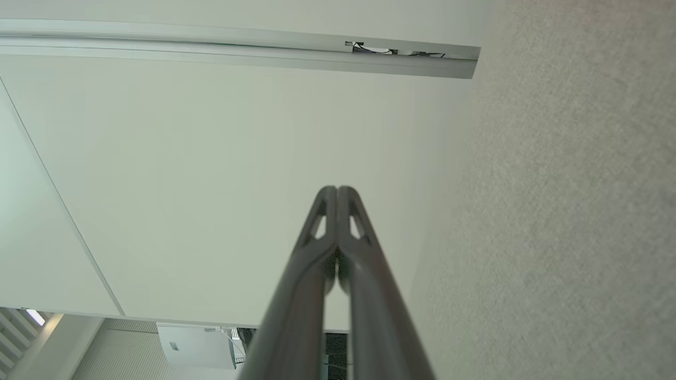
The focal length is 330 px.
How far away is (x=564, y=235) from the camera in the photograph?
19.0 centimetres

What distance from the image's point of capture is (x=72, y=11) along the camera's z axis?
59.4 cm

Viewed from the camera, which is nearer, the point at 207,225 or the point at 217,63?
the point at 217,63

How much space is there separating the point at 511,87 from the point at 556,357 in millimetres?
198

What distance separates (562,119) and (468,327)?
0.686ft

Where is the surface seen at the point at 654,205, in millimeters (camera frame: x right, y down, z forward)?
(137, 7, 136)

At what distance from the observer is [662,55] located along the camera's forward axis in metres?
0.13

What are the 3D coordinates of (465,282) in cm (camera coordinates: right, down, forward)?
(12.7, 9.1, 32.7)

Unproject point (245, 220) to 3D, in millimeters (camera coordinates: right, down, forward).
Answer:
(-259, 84, 926)

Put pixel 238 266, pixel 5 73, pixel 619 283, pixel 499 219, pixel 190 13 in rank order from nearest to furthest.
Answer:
pixel 619 283 < pixel 499 219 < pixel 190 13 < pixel 5 73 < pixel 238 266

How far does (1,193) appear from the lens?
2.908 feet

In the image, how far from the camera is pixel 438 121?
2.355 feet

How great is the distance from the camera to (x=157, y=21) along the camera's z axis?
603 mm

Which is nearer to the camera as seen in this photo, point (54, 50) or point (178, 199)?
point (54, 50)

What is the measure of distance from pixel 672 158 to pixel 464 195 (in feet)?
0.73

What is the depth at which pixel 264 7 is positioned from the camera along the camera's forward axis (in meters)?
0.58

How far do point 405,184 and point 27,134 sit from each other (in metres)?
0.93

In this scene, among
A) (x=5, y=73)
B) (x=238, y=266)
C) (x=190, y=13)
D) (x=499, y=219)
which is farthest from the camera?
(x=238, y=266)

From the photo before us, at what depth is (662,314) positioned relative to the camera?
0.13m

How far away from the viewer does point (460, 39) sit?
0.61 m

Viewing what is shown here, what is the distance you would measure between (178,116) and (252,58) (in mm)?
227

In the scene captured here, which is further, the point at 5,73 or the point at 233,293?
the point at 233,293

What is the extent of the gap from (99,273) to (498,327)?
1.26 m
